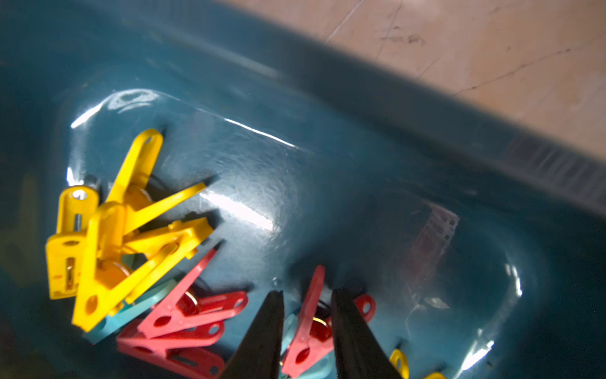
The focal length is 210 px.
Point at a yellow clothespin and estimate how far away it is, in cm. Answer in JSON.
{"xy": [79, 199], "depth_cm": 9.7}
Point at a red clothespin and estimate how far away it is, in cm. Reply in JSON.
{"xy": [181, 312], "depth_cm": 10.0}
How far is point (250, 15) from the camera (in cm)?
8.5
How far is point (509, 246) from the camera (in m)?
0.09
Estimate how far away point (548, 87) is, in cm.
8.3
